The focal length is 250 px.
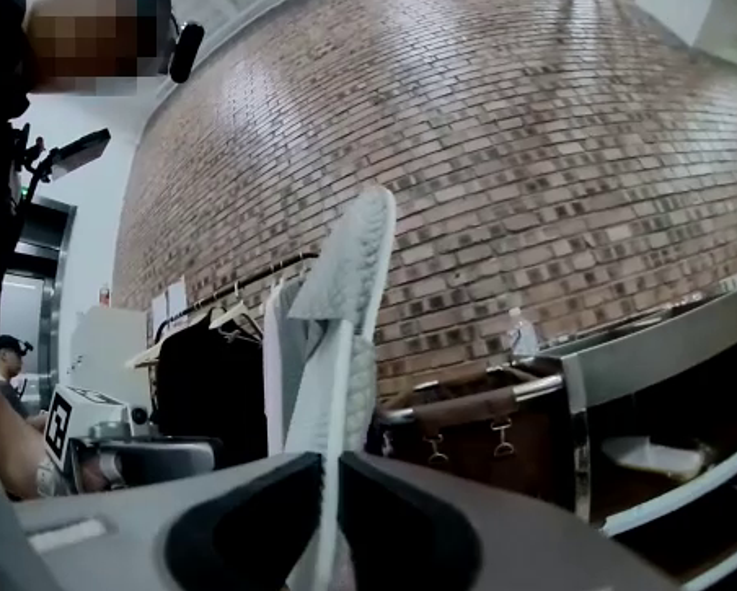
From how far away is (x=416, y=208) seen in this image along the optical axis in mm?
927

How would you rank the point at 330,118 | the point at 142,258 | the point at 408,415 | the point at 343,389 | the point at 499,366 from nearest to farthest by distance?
1. the point at 343,389
2. the point at 408,415
3. the point at 499,366
4. the point at 330,118
5. the point at 142,258

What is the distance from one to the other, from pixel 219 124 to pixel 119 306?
6.075 feet

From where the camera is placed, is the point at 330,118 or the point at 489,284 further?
the point at 330,118

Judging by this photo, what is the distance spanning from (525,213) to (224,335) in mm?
1100

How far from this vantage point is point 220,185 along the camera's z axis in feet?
4.46

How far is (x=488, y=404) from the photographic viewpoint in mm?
326

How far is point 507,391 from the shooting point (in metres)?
0.33

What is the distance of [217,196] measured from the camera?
4.409 ft

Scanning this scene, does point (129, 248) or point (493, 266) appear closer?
point (493, 266)

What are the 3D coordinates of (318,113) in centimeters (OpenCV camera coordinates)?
(-24.0, -101.2, 121.6)

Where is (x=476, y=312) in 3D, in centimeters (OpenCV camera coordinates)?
(35.4, 4.9, 78.8)

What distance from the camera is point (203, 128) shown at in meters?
1.67

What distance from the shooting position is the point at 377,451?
0.56 meters

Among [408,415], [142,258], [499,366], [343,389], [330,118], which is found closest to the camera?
[343,389]

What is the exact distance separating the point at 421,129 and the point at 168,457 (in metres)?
1.27

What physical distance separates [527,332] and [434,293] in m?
0.32

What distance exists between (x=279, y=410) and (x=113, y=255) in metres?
3.03

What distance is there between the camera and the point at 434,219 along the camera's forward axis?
89.8cm

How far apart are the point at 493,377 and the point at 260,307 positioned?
96.7 cm

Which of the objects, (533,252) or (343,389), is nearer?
(343,389)

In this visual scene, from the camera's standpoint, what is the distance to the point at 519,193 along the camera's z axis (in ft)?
2.72

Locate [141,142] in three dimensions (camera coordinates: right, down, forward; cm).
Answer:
(-301.2, -229.0, 236.0)
